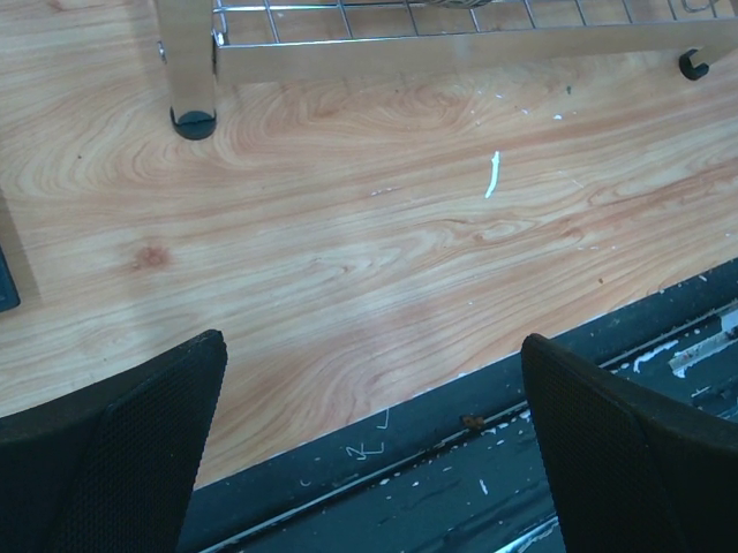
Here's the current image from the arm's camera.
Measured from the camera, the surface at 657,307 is 13.5 inches away.
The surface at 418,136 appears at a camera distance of 12.1 inches.
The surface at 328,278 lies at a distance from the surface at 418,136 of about 4.2 inches.
